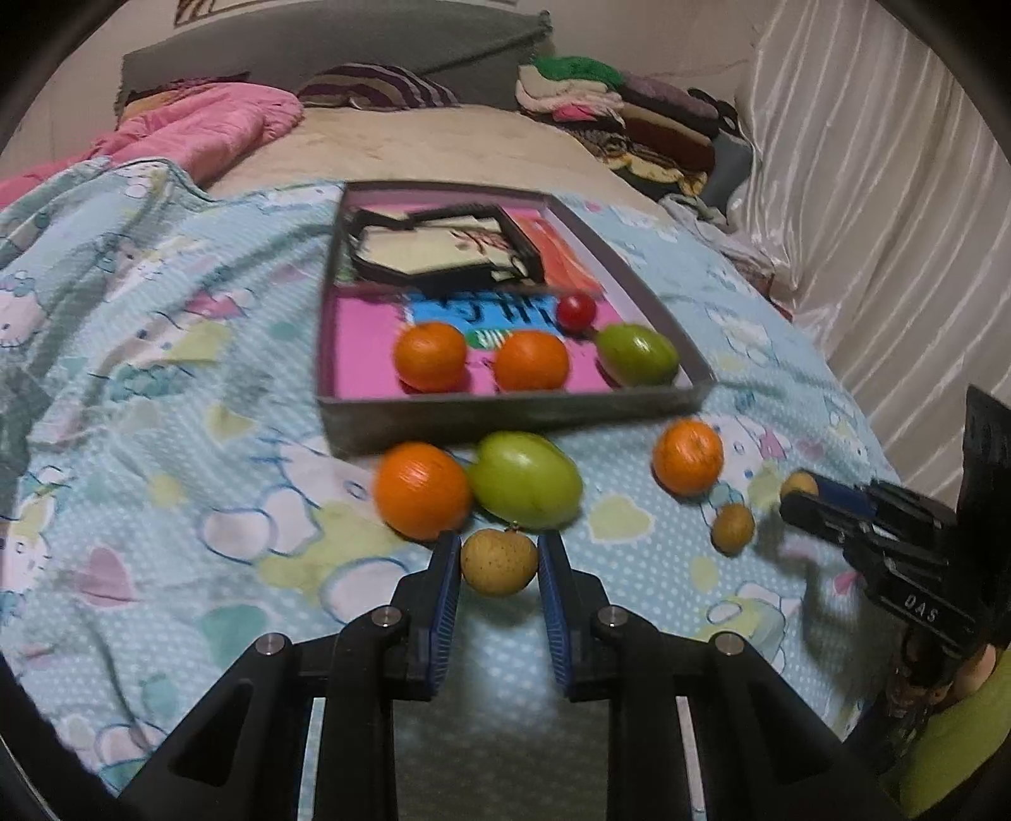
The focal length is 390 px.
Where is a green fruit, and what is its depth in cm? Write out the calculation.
Location: (527, 479)
Opposite edges: (475, 455), (580, 508)
Size in the image = sqrt((580 - 475)^2 + (508 - 455)^2) = 118 px
Physical size ≈ 5.0 cm
Depth = focal length * physical size / size in the image = 390 * 5.0 / 118 = 16.5 cm
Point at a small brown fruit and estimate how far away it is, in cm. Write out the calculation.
Location: (498, 561)
Opposite edges: (499, 530), (499, 597)
Size in the image = 597 - 530 = 67 px
Physical size ≈ 2.0 cm
Depth = focal length * physical size / size in the image = 390 * 2.0 / 67 = 11.6 cm
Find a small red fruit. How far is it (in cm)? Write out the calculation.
Location: (577, 310)
Opposite edges: (555, 310), (595, 319)
Size in the image = sqrt((595 - 555)^2 + (319 - 310)^2) = 41 px
Physical size ≈ 2.7 cm
Depth = focal length * physical size / size in the image = 390 * 2.7 / 41 = 25.7 cm
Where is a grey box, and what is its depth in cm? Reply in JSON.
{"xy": [505, 414], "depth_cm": 17.5}
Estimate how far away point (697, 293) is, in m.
0.361
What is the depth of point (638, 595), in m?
0.156
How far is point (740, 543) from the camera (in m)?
0.176
